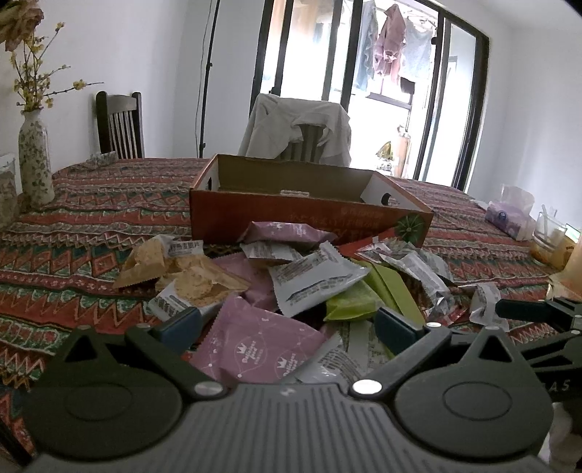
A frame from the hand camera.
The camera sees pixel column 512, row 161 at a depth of 207 cm.
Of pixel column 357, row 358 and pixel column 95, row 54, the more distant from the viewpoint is pixel column 95, row 54.
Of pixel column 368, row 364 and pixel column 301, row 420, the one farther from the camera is pixel column 368, row 364.
